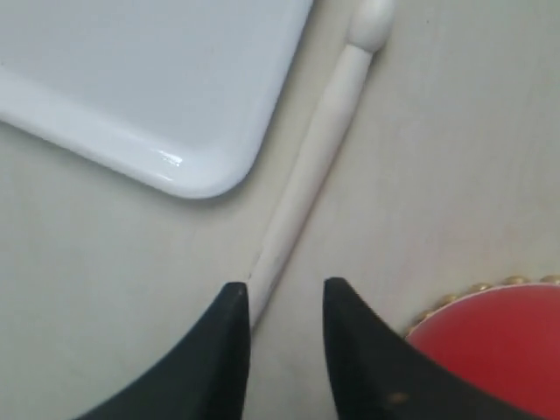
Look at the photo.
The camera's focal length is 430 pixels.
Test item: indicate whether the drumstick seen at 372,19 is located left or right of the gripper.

right

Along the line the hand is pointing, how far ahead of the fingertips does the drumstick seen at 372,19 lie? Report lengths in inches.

2.3 in

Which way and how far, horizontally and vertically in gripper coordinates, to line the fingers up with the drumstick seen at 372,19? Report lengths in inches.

right: 1.2 in, up: 3.0 in

